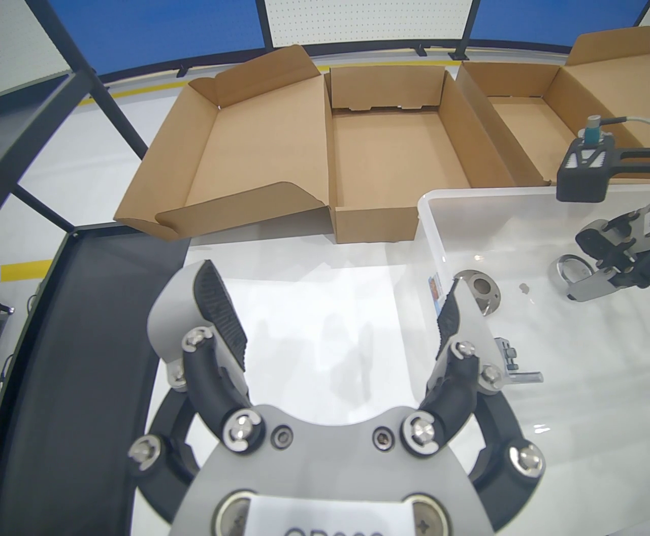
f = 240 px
range to the point at (x=94, y=502) (millimeters): 282
closer to viewer the point at (x=462, y=20) vs the point at (x=461, y=439): point at (x=461, y=439)
the point at (x=403, y=190) depth (millimeters): 340
the point at (x=504, y=138) depth estimate (millimeters): 307
the point at (x=452, y=124)/the point at (x=543, y=53) farther from lens: point at (x=543, y=53)
